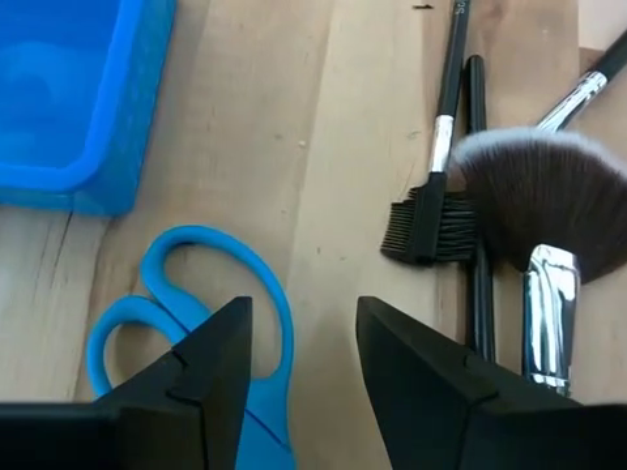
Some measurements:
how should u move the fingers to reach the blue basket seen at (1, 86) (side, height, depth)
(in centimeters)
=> left 9.8 centimeters / up 5.5 centimeters / forward 5.0 centimeters
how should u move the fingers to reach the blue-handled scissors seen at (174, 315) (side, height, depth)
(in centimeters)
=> left 3.6 centimeters / down 0.4 centimeters / forward 0.6 centimeters
